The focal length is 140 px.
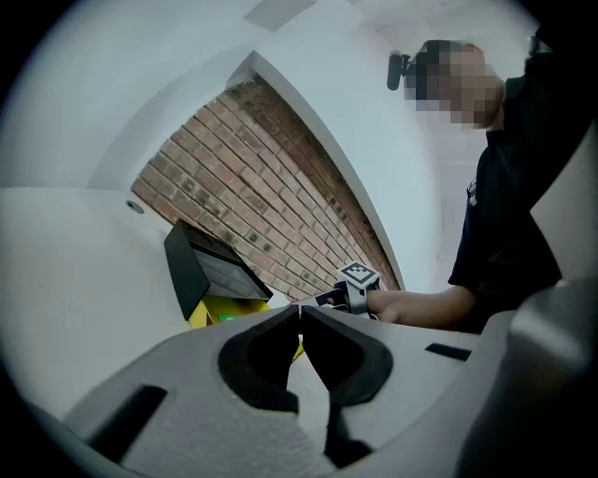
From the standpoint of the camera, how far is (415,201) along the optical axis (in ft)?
3.50

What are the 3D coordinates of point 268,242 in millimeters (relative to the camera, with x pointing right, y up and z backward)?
(-136, -28, -628)

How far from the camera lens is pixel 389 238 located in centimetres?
90.3

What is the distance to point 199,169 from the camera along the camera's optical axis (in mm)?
429

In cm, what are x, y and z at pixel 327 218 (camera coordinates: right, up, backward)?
(16.1, 9.6, -77.1)

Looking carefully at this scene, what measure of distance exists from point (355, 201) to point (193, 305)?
92.6 centimetres

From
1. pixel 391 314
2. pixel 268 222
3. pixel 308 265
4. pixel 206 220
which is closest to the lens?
pixel 391 314

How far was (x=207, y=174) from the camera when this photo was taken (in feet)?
1.47

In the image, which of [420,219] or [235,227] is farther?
[420,219]

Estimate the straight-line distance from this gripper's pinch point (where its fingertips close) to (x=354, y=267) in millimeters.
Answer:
190

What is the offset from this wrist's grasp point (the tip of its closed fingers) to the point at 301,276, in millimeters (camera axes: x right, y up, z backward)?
(7, -172, -650)

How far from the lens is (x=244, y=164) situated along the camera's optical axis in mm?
508

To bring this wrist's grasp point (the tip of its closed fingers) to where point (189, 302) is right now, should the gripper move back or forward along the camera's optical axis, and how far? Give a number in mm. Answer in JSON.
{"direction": "forward", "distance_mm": 72}

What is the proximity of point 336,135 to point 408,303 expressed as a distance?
2.085ft

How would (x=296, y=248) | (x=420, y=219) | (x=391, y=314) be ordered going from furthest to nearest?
(x=420, y=219) > (x=296, y=248) > (x=391, y=314)

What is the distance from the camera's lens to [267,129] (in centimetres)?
51.6

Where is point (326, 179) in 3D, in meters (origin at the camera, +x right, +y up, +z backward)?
(0.149, 0.302, -0.716)

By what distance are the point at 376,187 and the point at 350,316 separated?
2.662 ft

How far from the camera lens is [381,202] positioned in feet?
2.51

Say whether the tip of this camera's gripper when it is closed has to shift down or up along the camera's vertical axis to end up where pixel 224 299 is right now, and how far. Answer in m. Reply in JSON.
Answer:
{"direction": "down", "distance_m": 0.095}

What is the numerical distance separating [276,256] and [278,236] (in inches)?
3.76

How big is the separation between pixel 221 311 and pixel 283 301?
40.2cm

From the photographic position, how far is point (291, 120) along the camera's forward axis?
21.72 inches

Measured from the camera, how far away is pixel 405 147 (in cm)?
83.8

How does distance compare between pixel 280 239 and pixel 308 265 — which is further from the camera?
pixel 308 265

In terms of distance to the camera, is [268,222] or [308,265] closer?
[268,222]

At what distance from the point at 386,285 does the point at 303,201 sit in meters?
1.43
